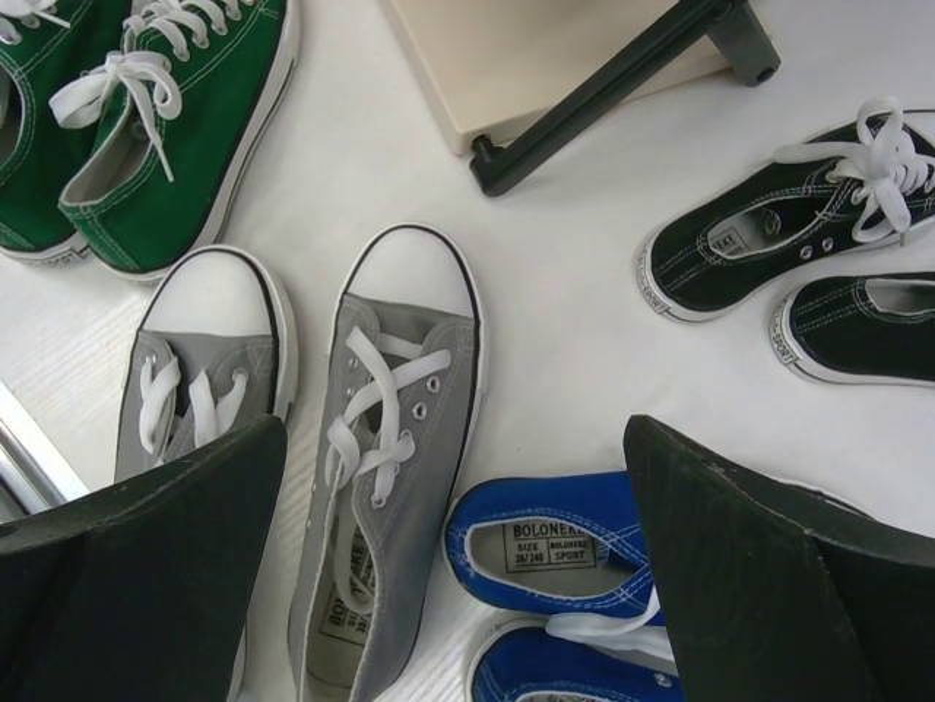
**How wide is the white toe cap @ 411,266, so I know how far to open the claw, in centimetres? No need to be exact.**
~6 centimetres.

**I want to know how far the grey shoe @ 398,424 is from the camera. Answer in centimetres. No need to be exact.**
~27 centimetres.

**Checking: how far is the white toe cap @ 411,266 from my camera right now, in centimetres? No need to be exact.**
~31 centimetres.

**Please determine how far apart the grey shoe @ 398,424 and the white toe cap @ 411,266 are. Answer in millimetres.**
~93 millimetres.

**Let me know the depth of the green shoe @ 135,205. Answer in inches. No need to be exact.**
~11 inches.

